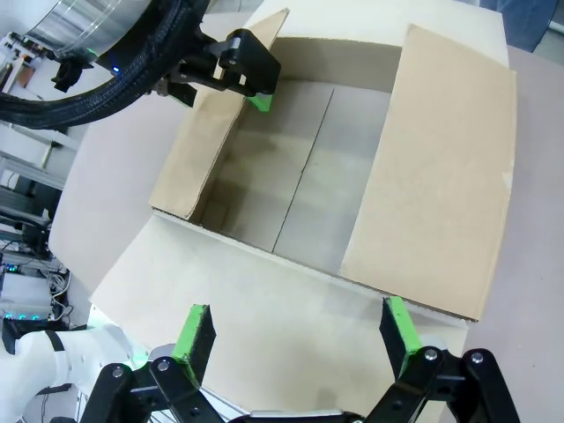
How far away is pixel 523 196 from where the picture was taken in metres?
0.296

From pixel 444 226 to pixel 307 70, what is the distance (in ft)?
0.958

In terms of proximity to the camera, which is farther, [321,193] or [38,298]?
[38,298]

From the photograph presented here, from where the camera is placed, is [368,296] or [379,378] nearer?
[379,378]

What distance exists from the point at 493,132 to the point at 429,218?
0.332ft

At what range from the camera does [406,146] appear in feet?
0.741

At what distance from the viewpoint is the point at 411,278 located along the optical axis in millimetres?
214

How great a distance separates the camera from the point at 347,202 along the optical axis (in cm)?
37.1

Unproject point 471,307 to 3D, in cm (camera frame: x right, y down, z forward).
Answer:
(14.3, 6.7, 20.7)

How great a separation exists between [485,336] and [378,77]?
12.93 inches

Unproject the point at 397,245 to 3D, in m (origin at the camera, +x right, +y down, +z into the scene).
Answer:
(0.082, 0.018, 0.218)

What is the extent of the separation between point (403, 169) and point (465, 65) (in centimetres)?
12.8

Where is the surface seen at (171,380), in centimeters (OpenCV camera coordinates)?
(-3.5, 5.1, 8.8)

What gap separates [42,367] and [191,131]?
47.1 centimetres

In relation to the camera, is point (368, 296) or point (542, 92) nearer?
point (368, 296)

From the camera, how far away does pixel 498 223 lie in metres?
0.214

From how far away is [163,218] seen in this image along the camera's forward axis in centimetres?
34.1

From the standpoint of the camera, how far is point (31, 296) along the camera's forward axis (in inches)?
63.68

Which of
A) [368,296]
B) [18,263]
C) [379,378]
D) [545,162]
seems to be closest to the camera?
[379,378]

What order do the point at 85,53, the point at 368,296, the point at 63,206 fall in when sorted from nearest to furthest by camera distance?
the point at 85,53, the point at 368,296, the point at 63,206

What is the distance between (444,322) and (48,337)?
612mm

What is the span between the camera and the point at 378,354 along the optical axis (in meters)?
0.218

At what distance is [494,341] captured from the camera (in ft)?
0.913
